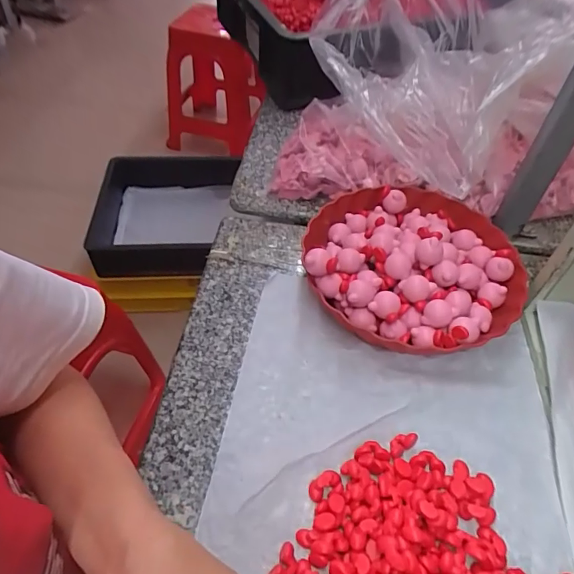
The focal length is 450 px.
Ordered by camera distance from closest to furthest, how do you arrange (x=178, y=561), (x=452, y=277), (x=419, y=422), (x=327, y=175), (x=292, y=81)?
(x=178, y=561), (x=419, y=422), (x=452, y=277), (x=327, y=175), (x=292, y=81)

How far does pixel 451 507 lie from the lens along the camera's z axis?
360 mm

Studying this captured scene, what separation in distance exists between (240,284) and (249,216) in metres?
0.131

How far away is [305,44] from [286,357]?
17.94 inches

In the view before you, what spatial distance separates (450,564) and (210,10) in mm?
1957

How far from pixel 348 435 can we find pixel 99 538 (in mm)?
234

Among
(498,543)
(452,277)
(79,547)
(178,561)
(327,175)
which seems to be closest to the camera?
(178,561)

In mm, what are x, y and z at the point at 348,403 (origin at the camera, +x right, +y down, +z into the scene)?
(61, 115, 440)

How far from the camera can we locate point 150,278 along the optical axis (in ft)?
4.280

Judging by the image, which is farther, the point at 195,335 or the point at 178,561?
the point at 195,335

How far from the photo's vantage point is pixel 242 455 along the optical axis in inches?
15.90

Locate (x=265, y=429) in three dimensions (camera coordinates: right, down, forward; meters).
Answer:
(-0.020, 0.134, 0.421)

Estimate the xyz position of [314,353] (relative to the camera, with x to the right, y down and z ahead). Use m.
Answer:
(0.030, 0.072, 0.480)

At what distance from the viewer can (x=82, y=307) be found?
1.048ft

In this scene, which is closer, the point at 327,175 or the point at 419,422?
the point at 419,422

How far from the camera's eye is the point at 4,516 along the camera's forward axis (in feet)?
0.723

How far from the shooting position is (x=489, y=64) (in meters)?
0.519

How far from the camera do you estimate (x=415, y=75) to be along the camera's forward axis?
555 millimetres

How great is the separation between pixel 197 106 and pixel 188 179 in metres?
1.061

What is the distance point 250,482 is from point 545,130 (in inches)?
18.96

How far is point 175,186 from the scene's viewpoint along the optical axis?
152.7 centimetres

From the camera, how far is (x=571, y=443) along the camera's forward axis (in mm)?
415

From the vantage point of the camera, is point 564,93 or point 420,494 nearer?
point 420,494
